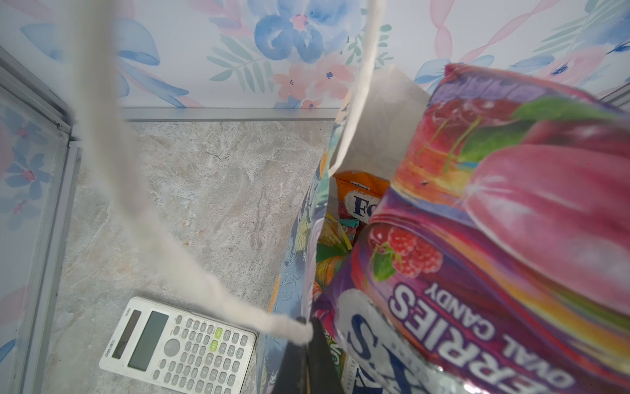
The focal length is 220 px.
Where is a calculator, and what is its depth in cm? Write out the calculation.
Location: (171, 348)
Endpoints: (114, 330), (246, 370)
Size in pixels = sqrt((246 - 114)^2 + (370 - 330)^2) = 138 px
Actual size ≈ 16.8 cm
Depth = focal length * actual size / size in pixels = 220 * 16.8 / 138 = 26.8 cm
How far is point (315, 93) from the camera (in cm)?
41.9
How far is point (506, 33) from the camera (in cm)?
36.2
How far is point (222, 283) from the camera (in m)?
0.316
